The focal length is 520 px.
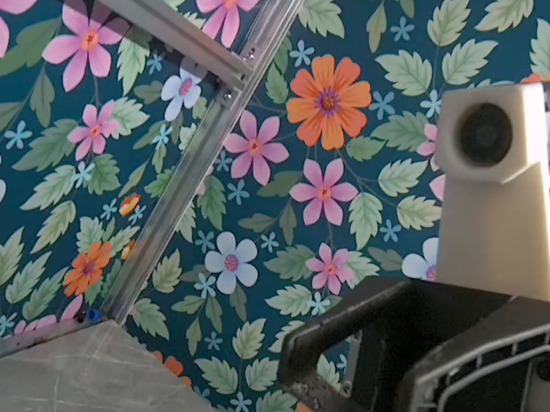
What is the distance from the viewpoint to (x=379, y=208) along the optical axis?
0.73 m

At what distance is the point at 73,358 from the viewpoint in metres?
0.65

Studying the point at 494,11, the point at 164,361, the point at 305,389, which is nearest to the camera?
the point at 305,389

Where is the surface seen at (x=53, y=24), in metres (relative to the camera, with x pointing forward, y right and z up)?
(0.471, -0.189, 0.141)

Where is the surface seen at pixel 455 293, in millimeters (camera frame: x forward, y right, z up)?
(196, 70, -33)

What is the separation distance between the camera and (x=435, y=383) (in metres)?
0.15

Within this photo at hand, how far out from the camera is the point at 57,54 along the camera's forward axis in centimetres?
49.3

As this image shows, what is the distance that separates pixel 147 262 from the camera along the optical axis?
81.5 centimetres

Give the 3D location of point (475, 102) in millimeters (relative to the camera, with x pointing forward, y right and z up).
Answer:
(192, 72, 34)

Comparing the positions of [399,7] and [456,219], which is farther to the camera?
[399,7]

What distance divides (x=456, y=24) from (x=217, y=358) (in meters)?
0.57

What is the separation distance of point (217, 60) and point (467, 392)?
55.2 centimetres

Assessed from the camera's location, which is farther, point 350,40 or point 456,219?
point 350,40

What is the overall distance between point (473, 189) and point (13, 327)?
0.62m

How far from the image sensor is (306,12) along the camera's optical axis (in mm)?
769

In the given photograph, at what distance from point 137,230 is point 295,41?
347 mm

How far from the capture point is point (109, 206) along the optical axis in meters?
0.69

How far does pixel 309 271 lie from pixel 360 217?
10.7 centimetres

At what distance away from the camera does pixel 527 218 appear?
195 millimetres

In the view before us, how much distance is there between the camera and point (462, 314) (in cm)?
19.1

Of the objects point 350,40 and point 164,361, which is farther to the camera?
point 164,361

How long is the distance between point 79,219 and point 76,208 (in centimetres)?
2.1

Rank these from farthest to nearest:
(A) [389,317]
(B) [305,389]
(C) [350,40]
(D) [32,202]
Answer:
(C) [350,40]
(D) [32,202]
(A) [389,317]
(B) [305,389]
